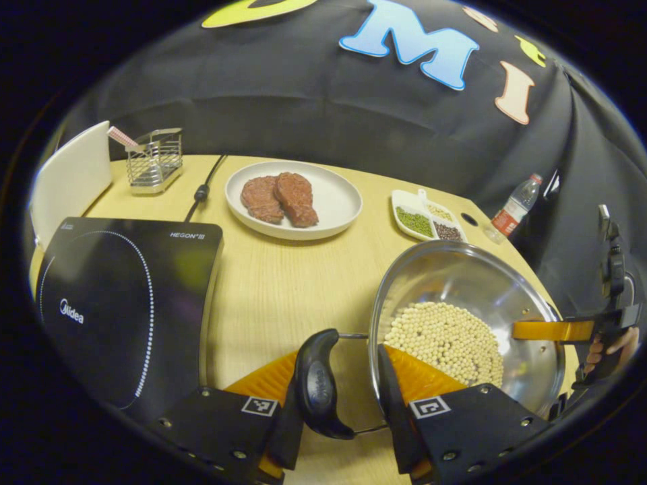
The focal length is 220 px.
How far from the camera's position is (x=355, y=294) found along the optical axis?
9.11 inches

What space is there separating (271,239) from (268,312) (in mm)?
111

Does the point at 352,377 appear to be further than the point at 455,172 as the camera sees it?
No

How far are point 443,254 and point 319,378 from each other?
0.195 meters

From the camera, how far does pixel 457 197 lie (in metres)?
0.620

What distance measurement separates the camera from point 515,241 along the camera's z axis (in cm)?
68.2

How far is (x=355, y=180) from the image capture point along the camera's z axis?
0.471 metres

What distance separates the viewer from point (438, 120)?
1.518 ft

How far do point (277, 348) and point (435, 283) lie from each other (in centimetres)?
19.4

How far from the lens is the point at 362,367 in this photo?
0.167 m

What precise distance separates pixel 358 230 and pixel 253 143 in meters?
0.375

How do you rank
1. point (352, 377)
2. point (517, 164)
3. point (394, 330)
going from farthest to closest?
1. point (517, 164)
2. point (394, 330)
3. point (352, 377)

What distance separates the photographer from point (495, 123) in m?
0.442

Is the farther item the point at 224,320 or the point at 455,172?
the point at 455,172

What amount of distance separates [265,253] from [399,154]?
1.662ft

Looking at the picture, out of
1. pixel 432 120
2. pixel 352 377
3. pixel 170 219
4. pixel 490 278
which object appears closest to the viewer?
pixel 352 377

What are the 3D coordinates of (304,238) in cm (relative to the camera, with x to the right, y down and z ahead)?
(-2.3, -0.5, 26.2)

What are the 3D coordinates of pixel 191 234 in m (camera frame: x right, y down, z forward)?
(-0.127, -0.010, 0.179)

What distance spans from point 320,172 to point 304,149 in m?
0.165

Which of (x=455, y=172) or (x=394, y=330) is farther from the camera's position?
(x=455, y=172)

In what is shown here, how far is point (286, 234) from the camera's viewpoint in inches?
9.87

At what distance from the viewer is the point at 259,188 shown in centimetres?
32.1

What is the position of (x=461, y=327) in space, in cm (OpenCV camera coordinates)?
(16.8, 12.0, 20.5)
